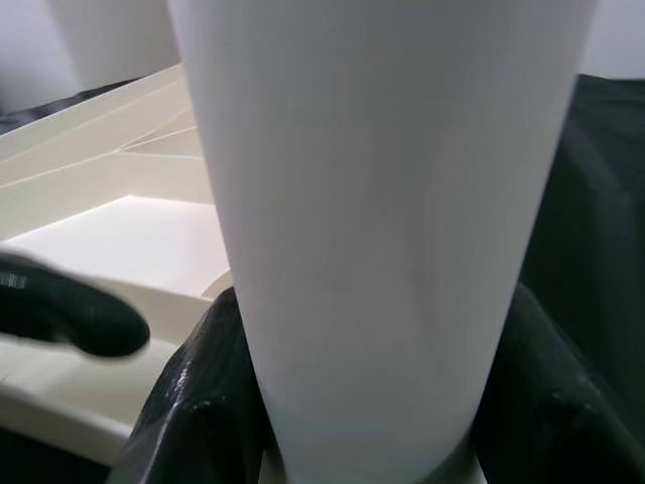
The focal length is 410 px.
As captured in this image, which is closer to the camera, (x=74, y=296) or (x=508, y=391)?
(x=508, y=391)

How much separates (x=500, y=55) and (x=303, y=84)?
22 millimetres

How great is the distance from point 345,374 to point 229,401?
0.054ft

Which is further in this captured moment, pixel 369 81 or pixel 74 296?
pixel 74 296

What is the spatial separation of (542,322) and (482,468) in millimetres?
25

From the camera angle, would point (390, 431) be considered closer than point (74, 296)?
Yes

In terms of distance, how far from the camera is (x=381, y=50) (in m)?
0.042

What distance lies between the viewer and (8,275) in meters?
0.113

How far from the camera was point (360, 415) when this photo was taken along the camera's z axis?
5.5 centimetres

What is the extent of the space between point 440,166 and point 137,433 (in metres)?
0.054

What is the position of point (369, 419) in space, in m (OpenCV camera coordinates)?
(0.007, 0.025, 0.056)

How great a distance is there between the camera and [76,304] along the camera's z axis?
11.6 centimetres

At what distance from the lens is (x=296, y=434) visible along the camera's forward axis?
0.197 feet

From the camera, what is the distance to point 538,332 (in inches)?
2.37

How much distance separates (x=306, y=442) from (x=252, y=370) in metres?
0.013

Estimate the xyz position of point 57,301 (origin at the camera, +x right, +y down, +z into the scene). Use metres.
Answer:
(-0.075, 0.019, 0.115)

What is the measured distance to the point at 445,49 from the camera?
0.042 metres

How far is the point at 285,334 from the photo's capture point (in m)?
0.055

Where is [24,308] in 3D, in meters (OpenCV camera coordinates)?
(-0.085, 0.020, 0.115)

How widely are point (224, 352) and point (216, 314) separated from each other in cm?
1.1

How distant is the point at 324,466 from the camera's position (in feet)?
0.201
